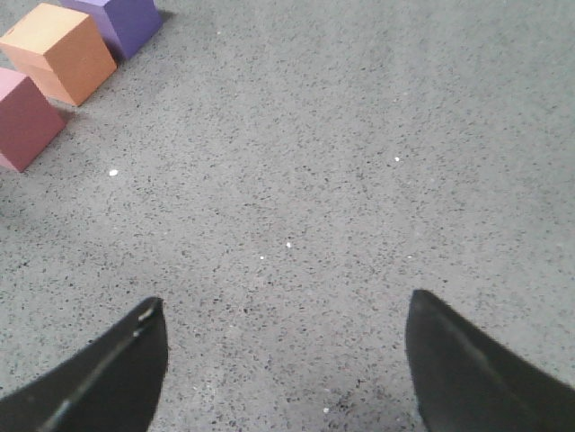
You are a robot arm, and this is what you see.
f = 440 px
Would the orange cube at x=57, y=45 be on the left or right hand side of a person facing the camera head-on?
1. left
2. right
2
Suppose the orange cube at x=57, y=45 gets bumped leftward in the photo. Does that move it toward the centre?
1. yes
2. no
2
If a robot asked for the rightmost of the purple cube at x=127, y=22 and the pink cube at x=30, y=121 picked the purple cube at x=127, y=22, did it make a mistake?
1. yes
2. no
2
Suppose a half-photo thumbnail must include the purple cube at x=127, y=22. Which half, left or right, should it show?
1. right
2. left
2
